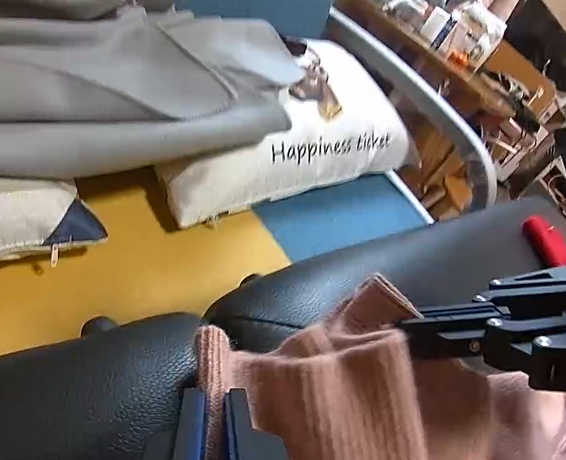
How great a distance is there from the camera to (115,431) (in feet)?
0.371

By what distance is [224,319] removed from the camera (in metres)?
0.180

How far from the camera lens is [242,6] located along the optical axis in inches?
23.84

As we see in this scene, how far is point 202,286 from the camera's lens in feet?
1.312

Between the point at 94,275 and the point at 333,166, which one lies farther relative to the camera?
the point at 333,166

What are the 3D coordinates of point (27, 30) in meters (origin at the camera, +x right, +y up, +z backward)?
(-0.245, 0.219, -0.306)

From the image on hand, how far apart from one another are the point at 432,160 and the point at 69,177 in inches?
43.40

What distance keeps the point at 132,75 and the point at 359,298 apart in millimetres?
324

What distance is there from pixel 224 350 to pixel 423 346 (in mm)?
91

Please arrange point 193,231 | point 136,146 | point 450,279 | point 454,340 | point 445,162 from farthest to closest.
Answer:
point 445,162 → point 193,231 → point 136,146 → point 450,279 → point 454,340

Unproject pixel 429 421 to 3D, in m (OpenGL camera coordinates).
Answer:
(0.073, -0.086, -0.163)

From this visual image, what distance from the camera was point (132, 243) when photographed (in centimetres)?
39.1

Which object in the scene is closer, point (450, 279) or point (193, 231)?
point (450, 279)

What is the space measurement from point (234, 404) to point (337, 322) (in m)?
0.077

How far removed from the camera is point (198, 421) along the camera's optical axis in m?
0.094

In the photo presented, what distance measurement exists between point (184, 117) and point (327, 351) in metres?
0.296

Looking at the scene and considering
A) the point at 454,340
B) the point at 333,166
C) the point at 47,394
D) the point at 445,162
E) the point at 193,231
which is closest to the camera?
the point at 47,394

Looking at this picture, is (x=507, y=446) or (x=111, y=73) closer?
(x=507, y=446)

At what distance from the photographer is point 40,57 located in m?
0.305

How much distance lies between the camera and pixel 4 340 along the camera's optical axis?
26.3 centimetres

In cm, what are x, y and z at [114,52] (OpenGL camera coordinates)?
(-17.5, 20.4, -37.9)

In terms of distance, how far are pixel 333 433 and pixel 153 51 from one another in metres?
0.435

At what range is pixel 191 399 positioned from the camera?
0.107 meters
